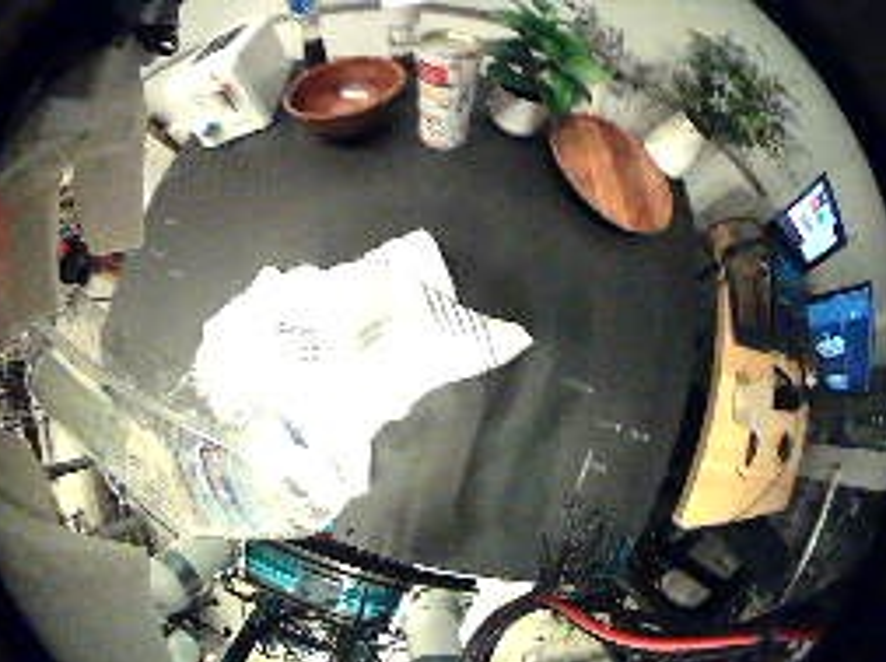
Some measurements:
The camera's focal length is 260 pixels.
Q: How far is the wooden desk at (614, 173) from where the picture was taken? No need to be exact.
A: 32 cm.
